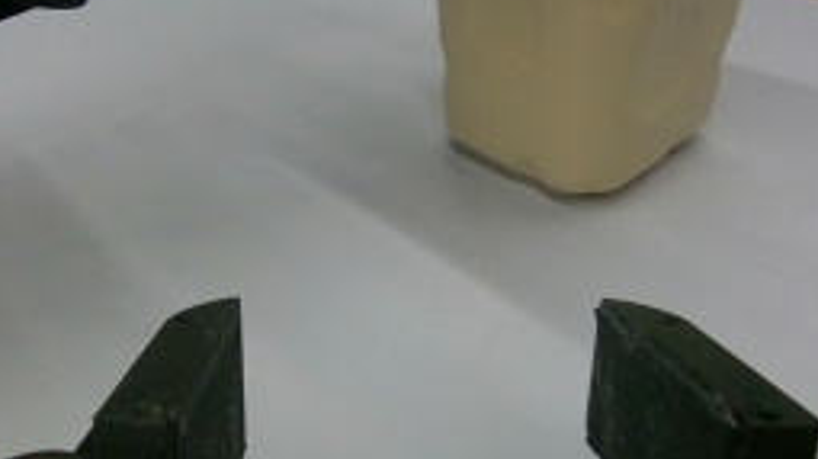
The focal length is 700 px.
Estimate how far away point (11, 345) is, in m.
0.233
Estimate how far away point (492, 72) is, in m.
0.233
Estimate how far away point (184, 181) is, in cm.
29.2
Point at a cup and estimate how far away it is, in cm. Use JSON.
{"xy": [585, 43], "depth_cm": 20.1}
